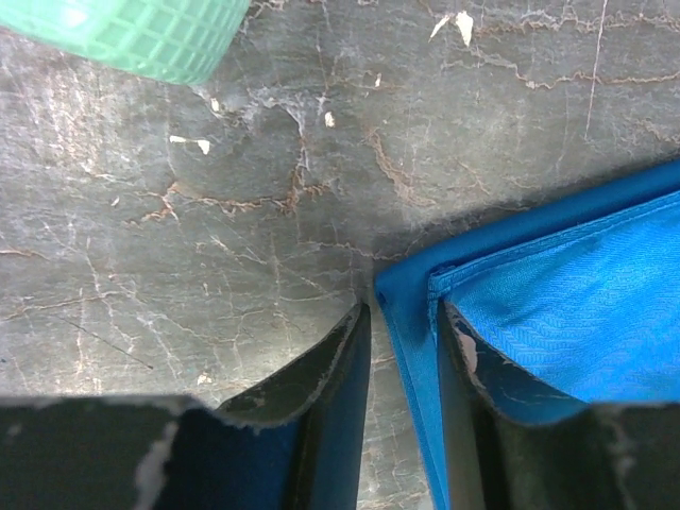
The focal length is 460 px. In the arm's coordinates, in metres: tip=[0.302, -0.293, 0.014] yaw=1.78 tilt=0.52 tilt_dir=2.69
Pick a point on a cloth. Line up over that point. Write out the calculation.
Cloth: at (657, 289)
Spot straight below the gripper: (400, 313)
Gap right in the image ≈ 0.107 m
Gap up in the image ≈ -0.011 m (measured parallel to the ground, though from here the point appears above the landing spot)
Image right, in the arm's axes = (cos(yaw), sin(yaw)) = (cos(1.78), sin(1.78)) = (-0.208, 0.978)
Image up, in the arm's axes = (-sin(yaw), cos(yaw)) = (-0.978, -0.208)
Move = gap right * image right + gap up * image up = 0.107 * (-0.208, 0.978) + (-0.011) * (-0.978, -0.208) = (-0.011, 0.107) m
Target = tip + move = (0.302, -0.293) + (-0.011, 0.107) = (0.291, -0.186) m
Distance to move = sqrt((-0.011)^2 + 0.107^2) = 0.108 m
Lined up to begin with (within 0.02 m)? 0.108 >= 0.02, so no
